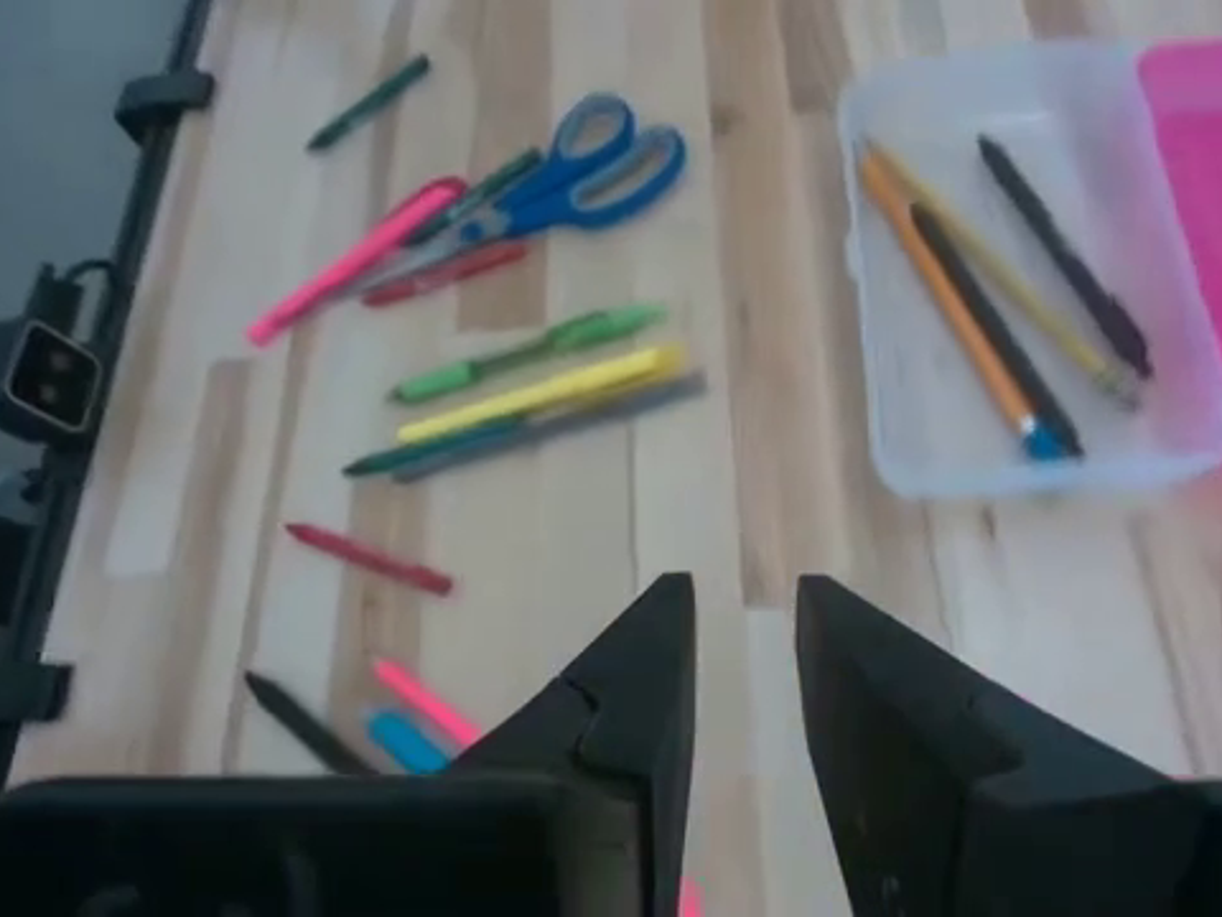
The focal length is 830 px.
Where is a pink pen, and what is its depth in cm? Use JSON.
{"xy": [441, 189], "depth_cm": 43.4}
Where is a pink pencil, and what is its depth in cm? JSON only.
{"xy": [400, 683], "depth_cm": 34.0}
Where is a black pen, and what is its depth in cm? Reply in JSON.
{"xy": [1108, 314], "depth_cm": 35.1}
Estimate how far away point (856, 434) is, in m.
0.36
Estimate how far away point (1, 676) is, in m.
0.36
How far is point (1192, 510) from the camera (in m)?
0.33
